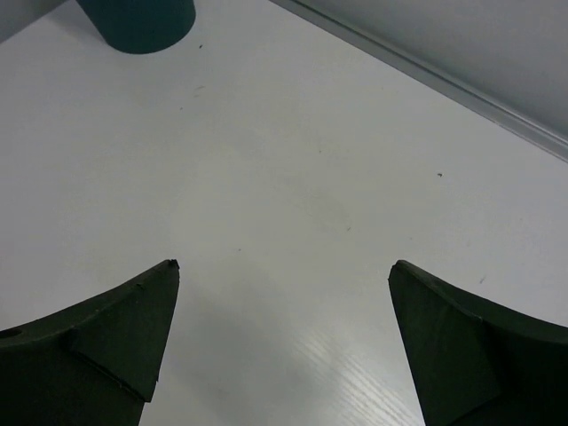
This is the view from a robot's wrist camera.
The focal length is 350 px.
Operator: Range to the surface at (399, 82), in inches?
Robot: That's 20.6 in.
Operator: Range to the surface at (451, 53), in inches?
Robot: That's 21.3 in.
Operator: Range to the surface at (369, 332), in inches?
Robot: That's 15.1 in.
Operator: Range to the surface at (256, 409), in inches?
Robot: That's 14.1 in.
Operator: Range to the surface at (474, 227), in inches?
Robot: That's 16.8 in.
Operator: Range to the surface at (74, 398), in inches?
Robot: That's 3.0 in.
